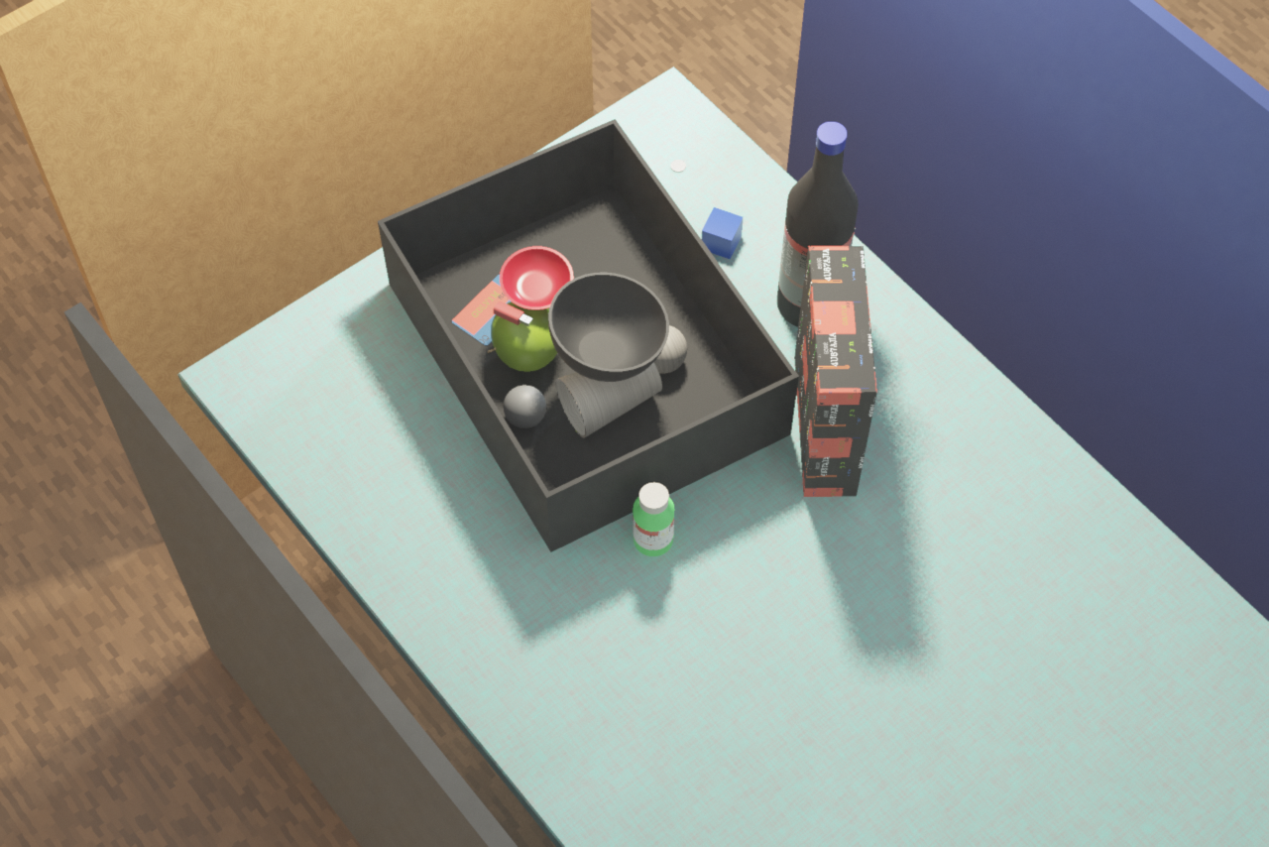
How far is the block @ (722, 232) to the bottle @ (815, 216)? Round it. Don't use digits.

Twenty-one centimetres

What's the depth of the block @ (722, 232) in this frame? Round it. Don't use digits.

Two hundred twenty-seven centimetres

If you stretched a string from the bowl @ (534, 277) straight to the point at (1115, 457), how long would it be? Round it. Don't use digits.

Eighty-six centimetres

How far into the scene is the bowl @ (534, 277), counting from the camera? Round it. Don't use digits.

Two hundred eighteen centimetres

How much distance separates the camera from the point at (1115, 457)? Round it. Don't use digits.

Two hundred fifty-seven centimetres

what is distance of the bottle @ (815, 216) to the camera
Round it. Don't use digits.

Two hundred eight centimetres

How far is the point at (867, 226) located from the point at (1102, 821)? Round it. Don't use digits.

One hundred seven centimetres

